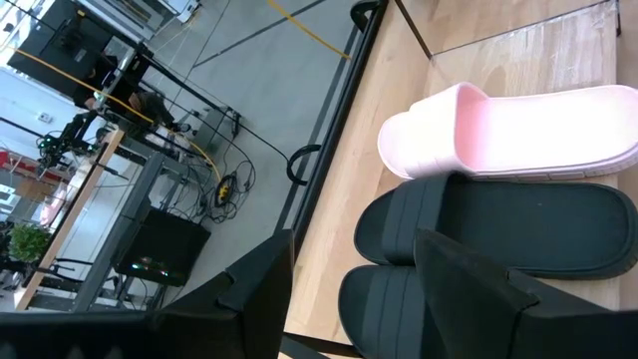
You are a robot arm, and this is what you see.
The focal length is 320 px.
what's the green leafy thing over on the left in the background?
it looks like a bushy plant.

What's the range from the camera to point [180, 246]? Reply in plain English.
It's about 2.34m away.

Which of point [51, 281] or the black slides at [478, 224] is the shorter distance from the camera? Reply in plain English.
The black slides at [478, 224] is nearer.

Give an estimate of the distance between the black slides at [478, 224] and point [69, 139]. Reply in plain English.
Just about 2.86m.

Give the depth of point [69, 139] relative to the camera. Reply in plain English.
Its depth is about 2.33m.

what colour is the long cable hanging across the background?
it's yellow.

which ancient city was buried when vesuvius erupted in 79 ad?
pompeii was buried by that eruption, along with nearby towns like herculaneum.

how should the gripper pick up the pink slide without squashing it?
grip the edge of its strap or sole gently, since the material looks soft and bendy.

